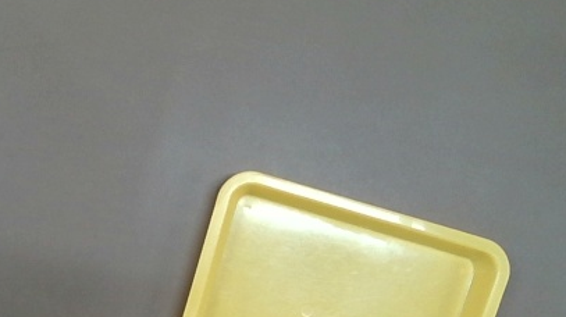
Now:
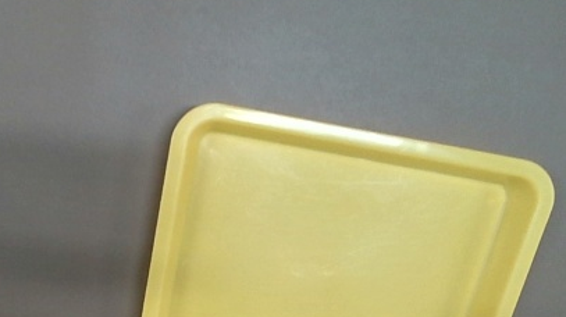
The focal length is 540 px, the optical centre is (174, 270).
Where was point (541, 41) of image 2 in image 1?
[498, 154]
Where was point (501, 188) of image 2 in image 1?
[469, 261]
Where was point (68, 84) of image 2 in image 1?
[142, 147]
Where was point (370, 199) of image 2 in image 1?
[368, 260]
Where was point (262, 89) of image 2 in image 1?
[289, 167]
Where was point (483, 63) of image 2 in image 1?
[456, 165]
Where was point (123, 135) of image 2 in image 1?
[178, 190]
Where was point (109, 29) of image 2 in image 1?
[178, 111]
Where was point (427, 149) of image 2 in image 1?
[413, 223]
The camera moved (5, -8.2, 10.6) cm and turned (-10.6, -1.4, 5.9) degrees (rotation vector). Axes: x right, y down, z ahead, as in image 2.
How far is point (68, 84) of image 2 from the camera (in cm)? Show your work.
In image 1: (142, 147)
Lens distortion: small
Without the rotation = (142, 147) rotated by (10.6, 1.4, -5.9) degrees = (135, 40)
Disparity in x = 135 - 68 = 67 px
Pixels from centre = 135 - 174 = -39 px
Depth = (focal length * move right - pixels from centre * move ahead) / disparity = (540 * 5 - (-39) * 10.6) / 67 = (2700 - (-413.4)) / 67 = 3113.4 / 67 = 46.5 cm
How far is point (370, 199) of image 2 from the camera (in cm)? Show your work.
In image 1: (368, 260)
Lens distortion: small
Without the rotation = (368, 260) rotated by (10.6, 1.4, -5.9) degrees = (381, 137)
Disparity in y = 137 - 199 = -62 px
Pixels from centre = 137 - 270 = -133 px
Depth = (focal length * move down - pixels from centre * move ahead) / disparity = (540 * (-8.2) - (-133) * 10.6) / (-62) = (-4428 - (-1409.8)) / (-62) = -3018.2 / (-62) = 48.7 cm
